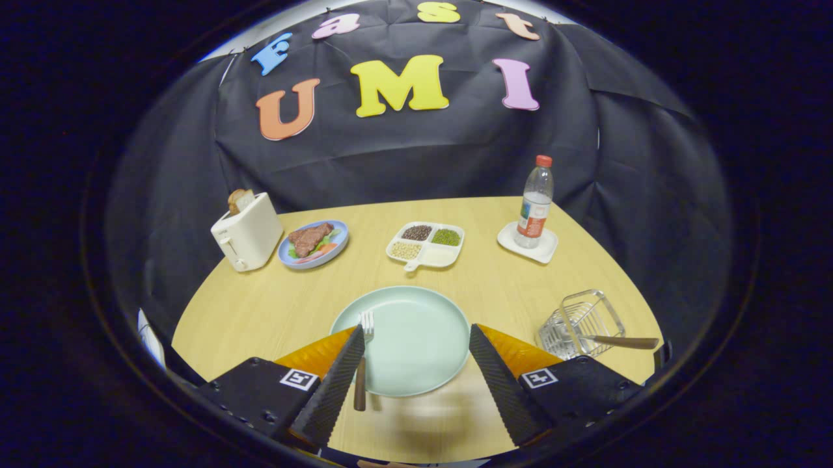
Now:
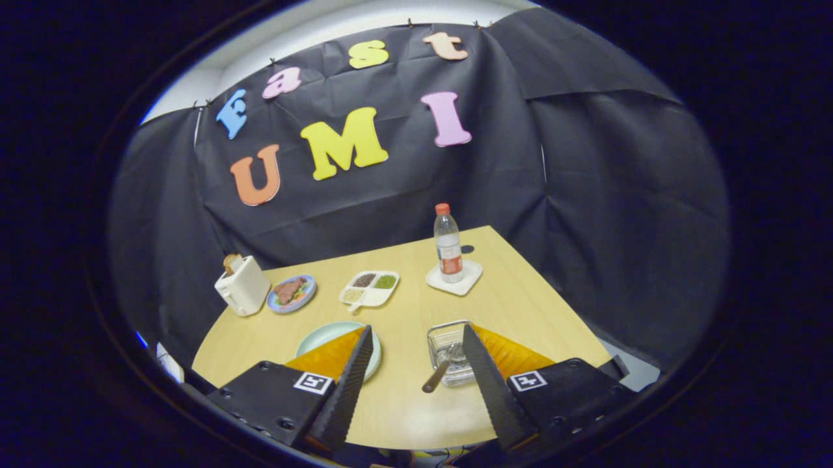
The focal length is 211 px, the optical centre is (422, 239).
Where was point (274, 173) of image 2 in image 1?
[308, 107]
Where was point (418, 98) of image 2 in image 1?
[490, 59]
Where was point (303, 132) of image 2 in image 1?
[354, 68]
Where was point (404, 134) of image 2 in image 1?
[469, 88]
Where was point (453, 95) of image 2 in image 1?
[525, 65]
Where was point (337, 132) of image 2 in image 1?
[395, 72]
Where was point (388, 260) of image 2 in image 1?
[443, 214]
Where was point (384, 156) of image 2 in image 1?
[444, 103]
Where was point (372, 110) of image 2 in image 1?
[439, 59]
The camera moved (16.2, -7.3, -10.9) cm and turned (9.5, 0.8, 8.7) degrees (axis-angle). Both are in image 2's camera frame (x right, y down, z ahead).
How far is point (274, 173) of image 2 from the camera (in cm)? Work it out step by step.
In image 1: (308, 107)
Lens distortion: too large to triangulate
Depth ≈ 76.0 cm
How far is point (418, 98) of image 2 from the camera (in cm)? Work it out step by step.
In image 1: (490, 59)
Lens distortion: too large to triangulate
Depth ≈ 73.7 cm
